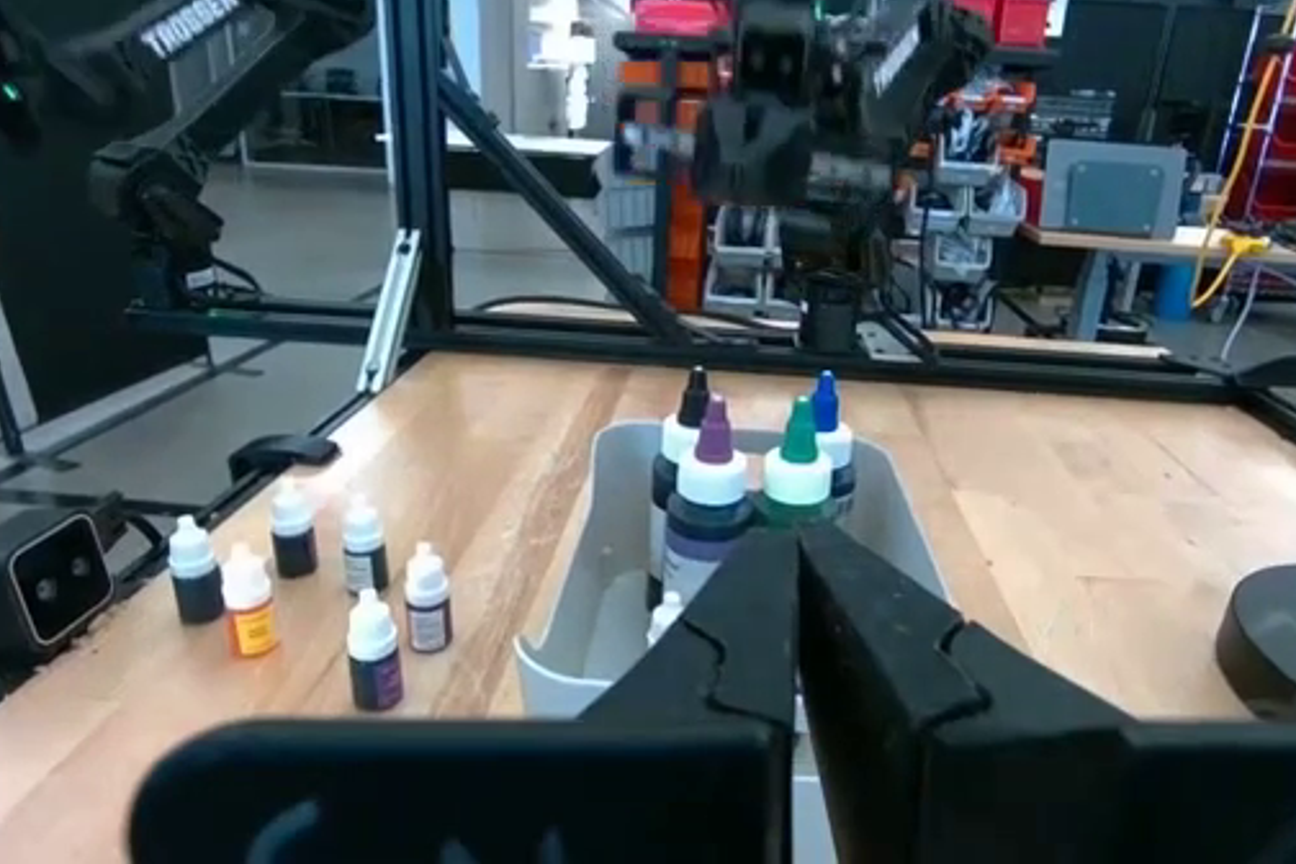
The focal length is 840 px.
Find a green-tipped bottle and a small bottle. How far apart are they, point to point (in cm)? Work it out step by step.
Green-tipped bottle: at (795, 492), depth ≈ 32.9 cm
Small bottle: at (430, 623), depth ≈ 35.6 cm
Gap across the image ≈ 16.4 cm
Depth gap = 35.6 - 32.9 = 2.7 cm
Distance = √(gap across the image² + depth gap²) = √(16.4² + 2.7²) = 16.6 cm
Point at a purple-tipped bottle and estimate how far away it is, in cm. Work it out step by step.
Position in the image: (711, 507)
Edges: (672, 496), (752, 506)
Size in the image = √((752 - 672)² + (506 - 496)²) = 81 px
Actual size ≈ 3.1 cm
Depth = focal length · actual size / size in the image = 840 · 3.1 / 81 = 32.1 cm
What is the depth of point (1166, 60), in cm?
432.1
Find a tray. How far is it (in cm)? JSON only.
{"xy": [590, 646], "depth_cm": 36.0}
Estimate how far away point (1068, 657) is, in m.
0.383
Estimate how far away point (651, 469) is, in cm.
40.1
